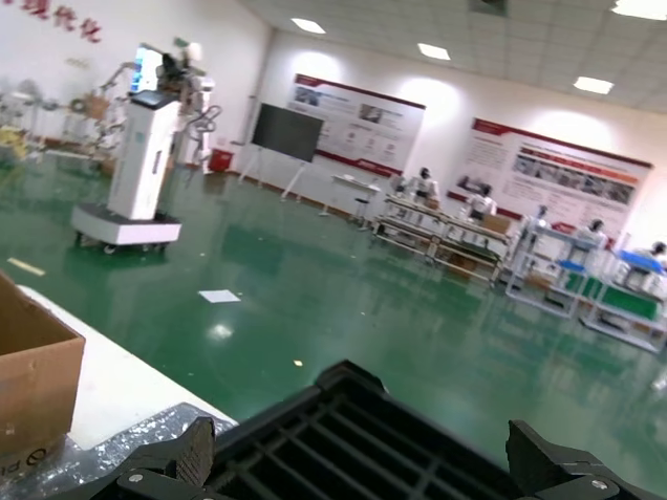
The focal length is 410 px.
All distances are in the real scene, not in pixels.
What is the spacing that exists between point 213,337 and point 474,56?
5.561 meters

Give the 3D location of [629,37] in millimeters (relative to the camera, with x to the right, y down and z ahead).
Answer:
(3039, -2186, 4173)

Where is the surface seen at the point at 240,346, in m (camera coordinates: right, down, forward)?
(-0.515, 0.535, 2.279)

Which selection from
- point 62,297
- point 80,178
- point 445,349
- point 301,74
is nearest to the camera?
point 62,297

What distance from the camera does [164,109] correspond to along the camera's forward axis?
2.839 metres

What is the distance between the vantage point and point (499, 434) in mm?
2291

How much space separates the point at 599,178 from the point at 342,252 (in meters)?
3.934

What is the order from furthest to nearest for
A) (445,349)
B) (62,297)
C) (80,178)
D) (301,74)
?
(301,74)
(80,178)
(445,349)
(62,297)

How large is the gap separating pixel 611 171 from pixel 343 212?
13.583 feet

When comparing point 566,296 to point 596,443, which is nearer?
point 596,443

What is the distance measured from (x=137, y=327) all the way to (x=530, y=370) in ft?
9.807

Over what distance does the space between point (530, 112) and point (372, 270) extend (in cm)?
371.7

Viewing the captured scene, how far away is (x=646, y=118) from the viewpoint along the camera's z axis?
18.572ft

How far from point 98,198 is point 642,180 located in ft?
22.748

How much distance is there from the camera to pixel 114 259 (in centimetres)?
288.0

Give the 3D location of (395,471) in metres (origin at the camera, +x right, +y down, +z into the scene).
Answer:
(0.066, 0.236, 0.433)

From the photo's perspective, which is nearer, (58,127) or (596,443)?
(596,443)

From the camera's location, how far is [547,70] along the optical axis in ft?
18.255

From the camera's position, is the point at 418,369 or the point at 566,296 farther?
the point at 566,296

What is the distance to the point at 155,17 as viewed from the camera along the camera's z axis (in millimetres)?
5705

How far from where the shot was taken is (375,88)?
7.051 metres

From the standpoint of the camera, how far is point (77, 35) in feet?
16.338

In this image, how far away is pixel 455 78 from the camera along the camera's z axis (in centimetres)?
658.7
